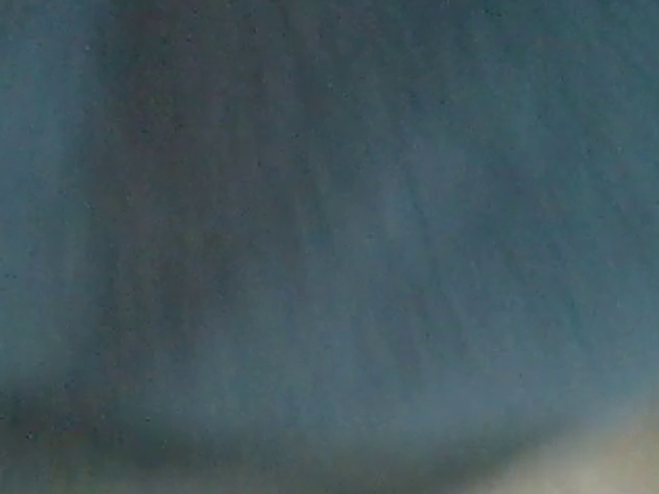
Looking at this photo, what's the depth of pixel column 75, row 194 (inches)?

3.8

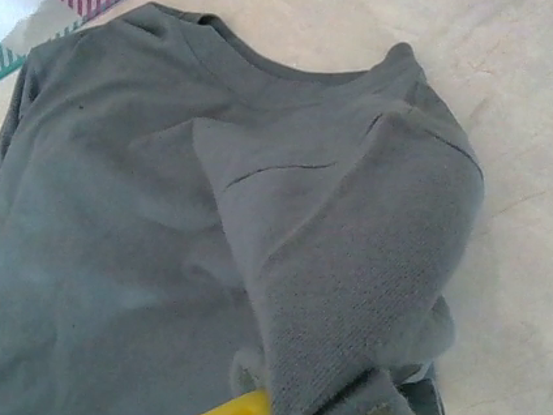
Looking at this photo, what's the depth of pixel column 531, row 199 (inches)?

12.0

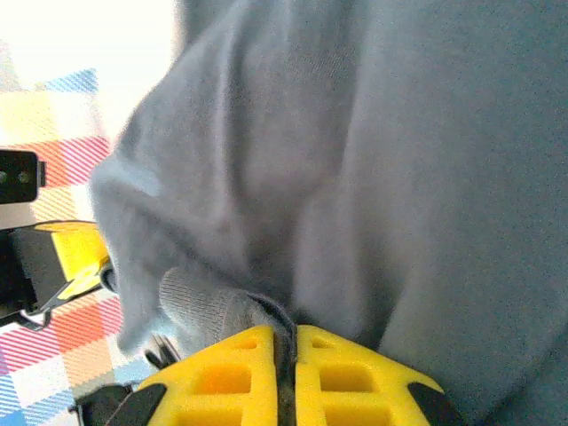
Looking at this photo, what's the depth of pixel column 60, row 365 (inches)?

28.6

